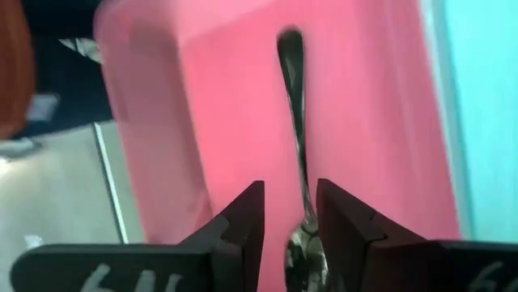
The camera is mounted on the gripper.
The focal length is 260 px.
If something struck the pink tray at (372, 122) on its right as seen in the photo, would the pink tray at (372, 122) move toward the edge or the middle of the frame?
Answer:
The middle
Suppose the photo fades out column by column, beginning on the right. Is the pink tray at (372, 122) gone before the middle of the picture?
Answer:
Yes
